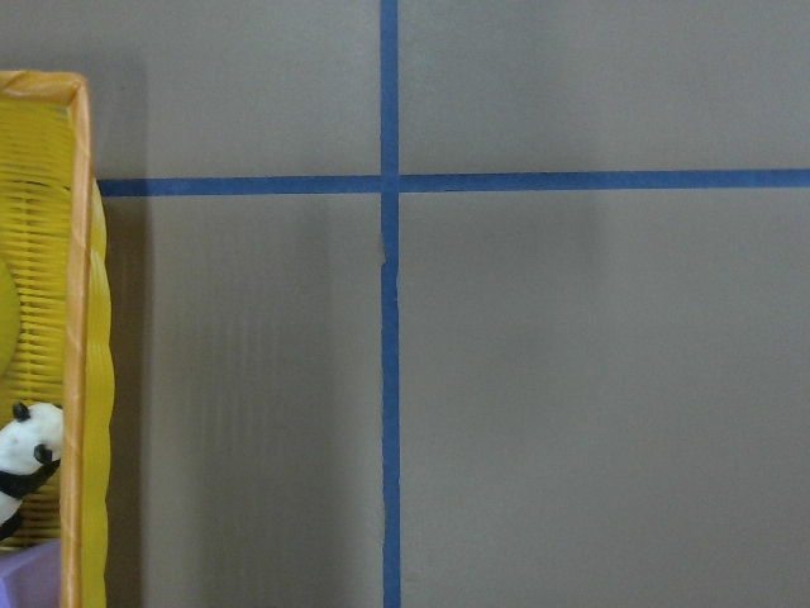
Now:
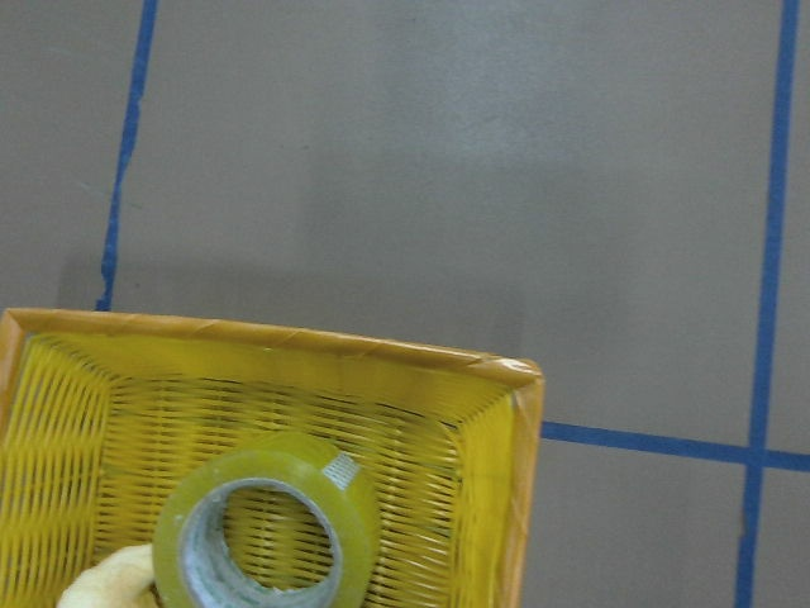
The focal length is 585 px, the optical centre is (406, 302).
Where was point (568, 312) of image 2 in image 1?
[190, 64]
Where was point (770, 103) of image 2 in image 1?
out of view
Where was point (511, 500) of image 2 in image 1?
[66, 216]
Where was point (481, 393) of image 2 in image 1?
[51, 127]
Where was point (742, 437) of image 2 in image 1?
[373, 167]
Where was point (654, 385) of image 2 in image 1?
[283, 126]
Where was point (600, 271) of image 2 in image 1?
[218, 18]
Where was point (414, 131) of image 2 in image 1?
out of view
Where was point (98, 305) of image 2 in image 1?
out of view
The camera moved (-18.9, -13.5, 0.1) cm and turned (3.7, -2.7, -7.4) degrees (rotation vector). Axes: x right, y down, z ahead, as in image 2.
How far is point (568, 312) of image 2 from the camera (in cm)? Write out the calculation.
Same point in image 1: (190, 64)
Lens distortion: small
Without the rotation = (190, 64) rotated by (-3.7, 2.7, 7.4) degrees = (254, 87)
Shift in x = 254 − 568 = -314 px
Pixels from centre = 254 − 406 = -152 px
Depth = (focal length × move right − pixels from centre × move ahead) ÷ shift = (585 × (-18.9) − (-152) × 0.1) ÷ (-314) = (-11056.5 − (-15.2)) ÷ (-314) = -11041.3 ÷ (-314) = 35.2 cm
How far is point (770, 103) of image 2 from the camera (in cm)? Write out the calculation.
Same point in image 1: out of view, so can't triangulate
Depth ≈ 35.2 cm
